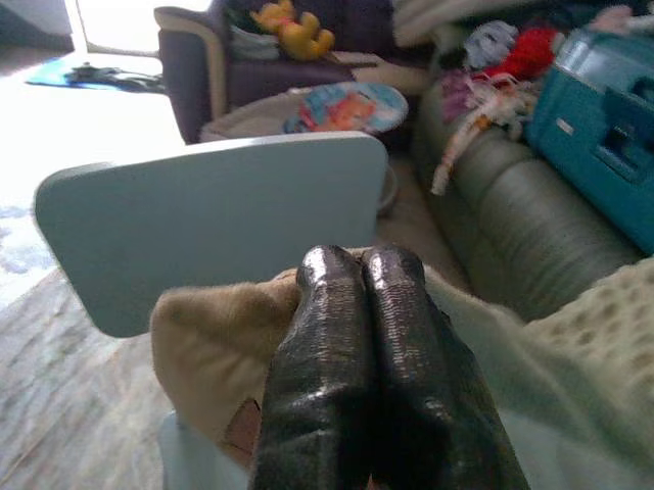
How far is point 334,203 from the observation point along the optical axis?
0.488 meters

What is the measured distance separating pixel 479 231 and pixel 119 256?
83.6cm

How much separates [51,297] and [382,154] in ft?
2.964

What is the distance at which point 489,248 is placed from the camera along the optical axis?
3.156 ft

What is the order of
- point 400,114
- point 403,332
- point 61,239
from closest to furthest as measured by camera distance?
point 403,332
point 61,239
point 400,114

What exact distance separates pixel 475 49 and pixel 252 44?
0.739m

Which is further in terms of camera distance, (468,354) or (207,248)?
(207,248)

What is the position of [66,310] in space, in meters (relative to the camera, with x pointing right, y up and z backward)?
(-0.614, -0.153, -0.956)

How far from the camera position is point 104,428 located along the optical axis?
0.781 m

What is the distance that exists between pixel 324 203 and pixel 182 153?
0.166 metres

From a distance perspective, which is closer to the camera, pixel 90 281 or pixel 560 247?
pixel 90 281

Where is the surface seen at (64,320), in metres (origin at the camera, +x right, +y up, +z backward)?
(-0.608, -0.171, -0.940)

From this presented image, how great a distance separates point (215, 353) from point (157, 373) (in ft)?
0.060

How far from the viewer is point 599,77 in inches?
30.74

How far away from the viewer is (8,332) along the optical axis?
89.9cm

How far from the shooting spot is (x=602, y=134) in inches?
30.03

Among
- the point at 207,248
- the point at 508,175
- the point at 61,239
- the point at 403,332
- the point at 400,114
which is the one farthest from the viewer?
the point at 400,114

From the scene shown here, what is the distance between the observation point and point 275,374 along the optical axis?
62 millimetres

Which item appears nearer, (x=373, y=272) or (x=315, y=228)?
(x=373, y=272)

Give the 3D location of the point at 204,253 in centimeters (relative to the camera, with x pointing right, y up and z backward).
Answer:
(-13.2, -0.9, -43.1)

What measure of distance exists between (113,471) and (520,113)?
1152 mm

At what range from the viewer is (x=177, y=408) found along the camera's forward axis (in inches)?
4.27

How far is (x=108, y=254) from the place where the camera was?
382 mm
